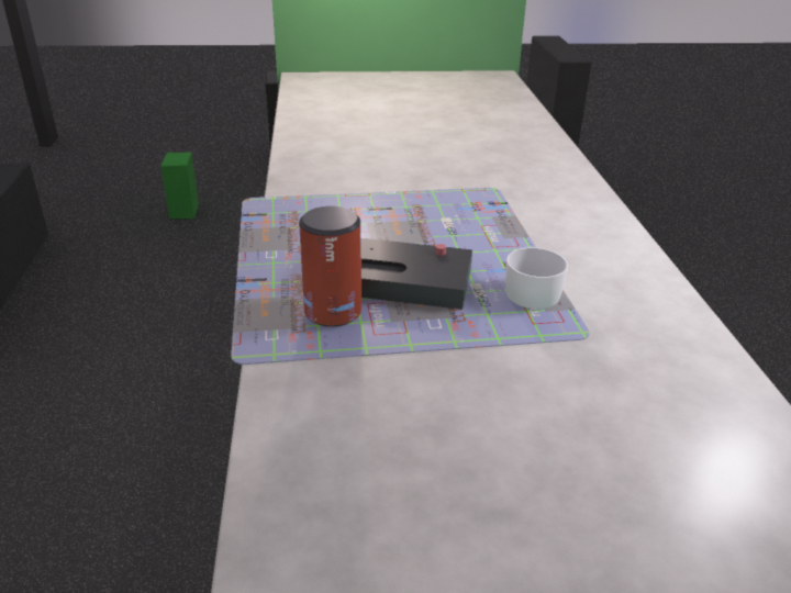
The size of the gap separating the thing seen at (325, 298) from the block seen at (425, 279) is 5 millimeters.
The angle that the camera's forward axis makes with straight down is 57 deg.
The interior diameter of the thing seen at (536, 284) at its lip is 68 millimeters.
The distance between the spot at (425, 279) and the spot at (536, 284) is 128 millimeters.
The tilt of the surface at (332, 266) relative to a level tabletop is 90 deg.
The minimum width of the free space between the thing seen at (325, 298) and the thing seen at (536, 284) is 175 millimeters.
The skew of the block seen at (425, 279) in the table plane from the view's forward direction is 80 deg.
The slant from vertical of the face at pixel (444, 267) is 90 deg.
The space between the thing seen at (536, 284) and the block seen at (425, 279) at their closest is 45 millimeters.
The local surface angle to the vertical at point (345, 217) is 90 deg.
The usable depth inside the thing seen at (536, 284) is 38 millimeters.
